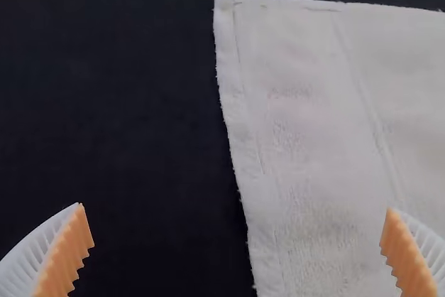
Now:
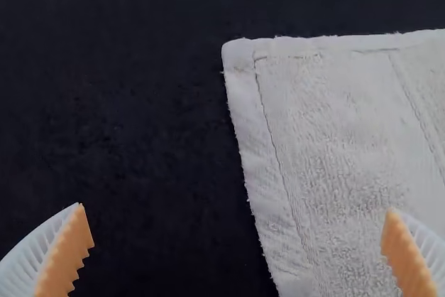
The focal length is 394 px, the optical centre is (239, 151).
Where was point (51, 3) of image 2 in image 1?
out of view
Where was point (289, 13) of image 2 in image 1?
out of view
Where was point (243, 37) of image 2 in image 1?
out of view
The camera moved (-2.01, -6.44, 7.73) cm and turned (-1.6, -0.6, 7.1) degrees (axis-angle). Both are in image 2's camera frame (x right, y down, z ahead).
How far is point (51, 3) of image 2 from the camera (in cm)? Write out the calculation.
Match in image 1: out of view, so can't triangulate
Depth by eye ≈ 17.4 cm
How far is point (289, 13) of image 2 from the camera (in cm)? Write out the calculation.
Match in image 1: out of view, so can't triangulate
Depth by eye ≈ 17.7 cm
